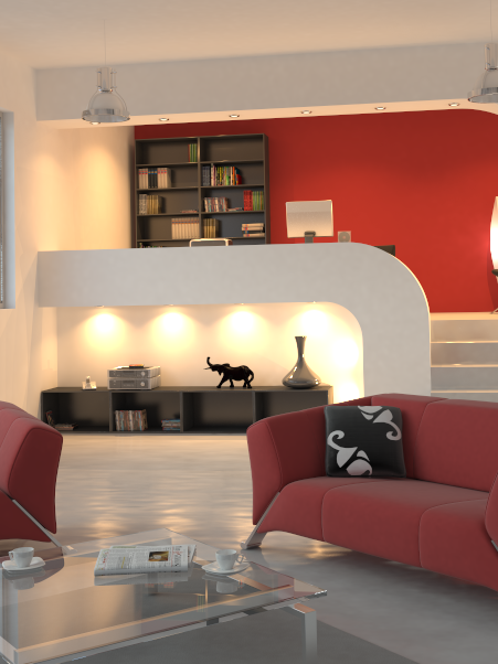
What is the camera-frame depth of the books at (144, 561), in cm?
373.1
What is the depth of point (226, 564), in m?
3.575
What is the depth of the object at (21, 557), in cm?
370.2
